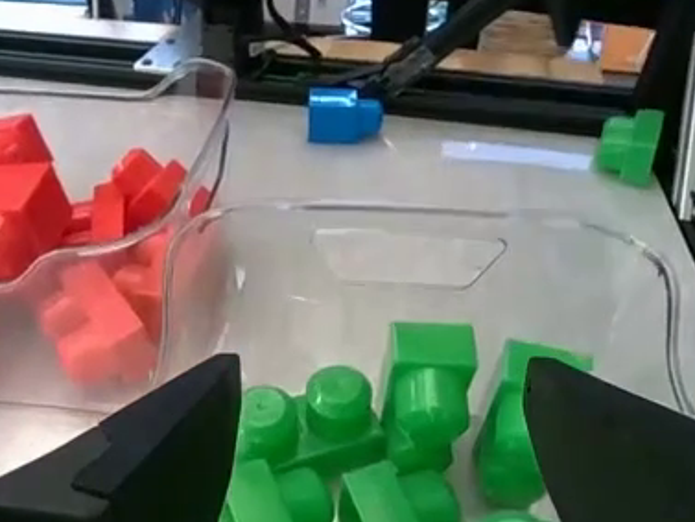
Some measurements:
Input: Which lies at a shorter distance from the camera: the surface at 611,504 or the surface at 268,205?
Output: The surface at 611,504
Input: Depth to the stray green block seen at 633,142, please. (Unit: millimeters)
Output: ~450 mm
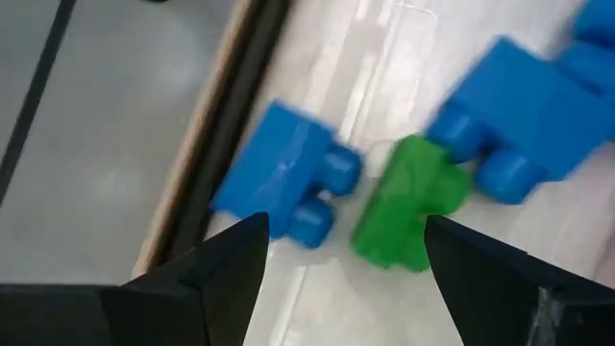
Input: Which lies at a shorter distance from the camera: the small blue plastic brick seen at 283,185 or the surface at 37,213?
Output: The small blue plastic brick seen at 283,185
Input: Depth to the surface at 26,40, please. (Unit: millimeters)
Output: ~1285 mm
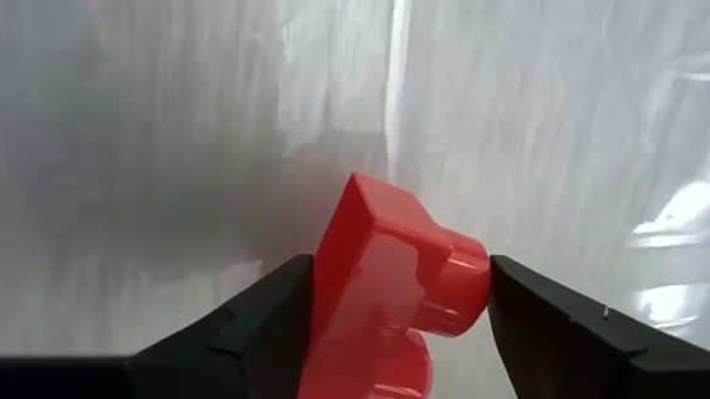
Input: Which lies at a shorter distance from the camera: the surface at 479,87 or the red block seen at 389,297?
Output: The red block seen at 389,297
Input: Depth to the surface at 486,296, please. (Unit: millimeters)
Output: ~97 mm
